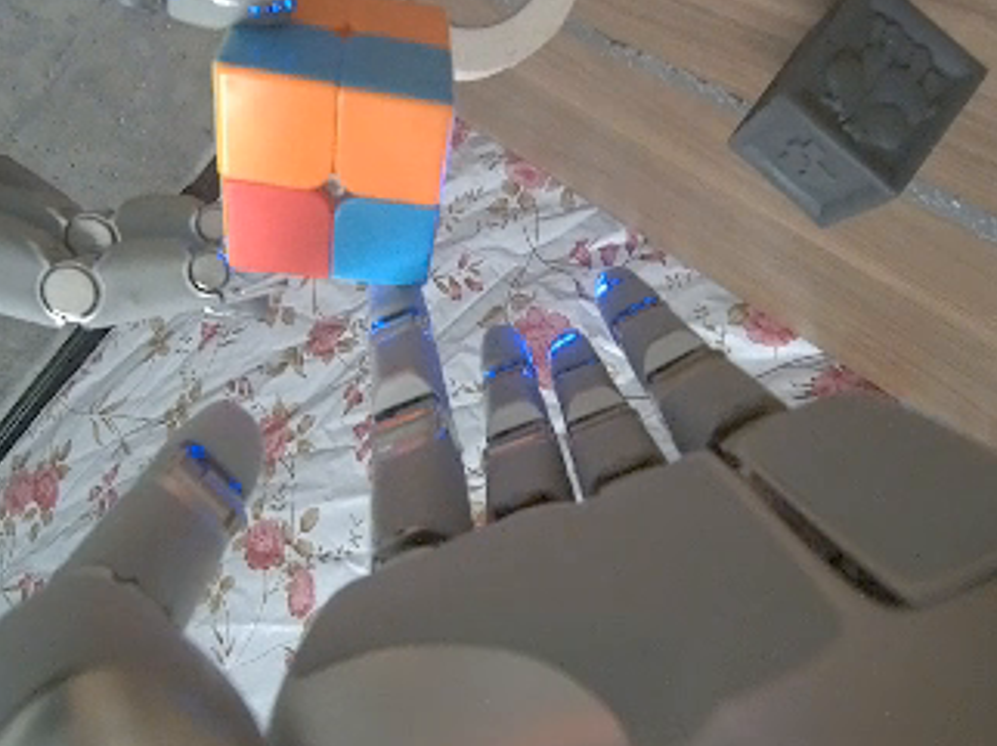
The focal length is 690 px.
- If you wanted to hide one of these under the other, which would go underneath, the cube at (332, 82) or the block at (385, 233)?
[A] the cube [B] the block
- [B]
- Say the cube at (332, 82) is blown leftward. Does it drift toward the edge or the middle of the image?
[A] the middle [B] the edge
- [B]
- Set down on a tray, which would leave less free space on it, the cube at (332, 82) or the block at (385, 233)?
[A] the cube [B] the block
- [A]
